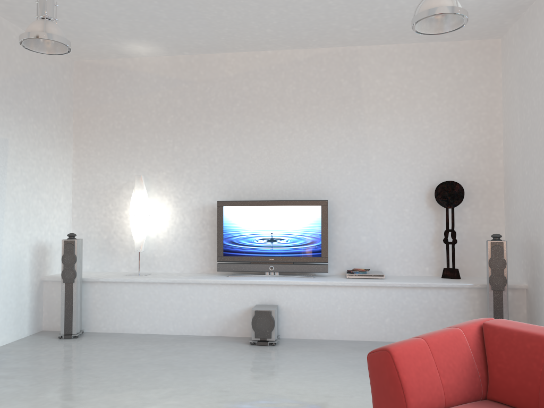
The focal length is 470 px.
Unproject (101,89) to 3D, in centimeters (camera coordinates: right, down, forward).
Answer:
(-230, -154, 634)

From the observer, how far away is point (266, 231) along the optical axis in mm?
5724

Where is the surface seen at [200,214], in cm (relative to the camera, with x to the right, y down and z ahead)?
(-93, 14, 610)

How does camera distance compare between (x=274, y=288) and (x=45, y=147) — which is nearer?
(x=274, y=288)

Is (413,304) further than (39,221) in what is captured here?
No

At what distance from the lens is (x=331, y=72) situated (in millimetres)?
5928

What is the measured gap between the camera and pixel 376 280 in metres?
5.29

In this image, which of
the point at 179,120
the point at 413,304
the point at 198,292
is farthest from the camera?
the point at 179,120

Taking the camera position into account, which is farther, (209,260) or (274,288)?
(209,260)

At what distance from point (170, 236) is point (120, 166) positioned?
116 cm

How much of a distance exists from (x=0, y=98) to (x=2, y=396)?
307cm

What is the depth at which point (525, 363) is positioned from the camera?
2415 mm

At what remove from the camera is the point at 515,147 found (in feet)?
17.2

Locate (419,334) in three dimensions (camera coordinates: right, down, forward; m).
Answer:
(1.59, 1.41, 5.10)

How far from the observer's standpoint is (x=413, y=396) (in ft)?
7.48

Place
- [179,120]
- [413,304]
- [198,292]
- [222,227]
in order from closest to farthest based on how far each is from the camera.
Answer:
[413,304] → [198,292] → [222,227] → [179,120]

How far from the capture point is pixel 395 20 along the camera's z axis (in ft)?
16.9

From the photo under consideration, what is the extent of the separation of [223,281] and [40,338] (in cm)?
217

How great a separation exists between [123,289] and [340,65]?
381cm

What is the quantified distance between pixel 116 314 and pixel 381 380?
403cm

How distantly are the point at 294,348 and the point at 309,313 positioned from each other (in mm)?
521

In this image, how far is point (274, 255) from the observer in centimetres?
570

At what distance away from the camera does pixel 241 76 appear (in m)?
6.08
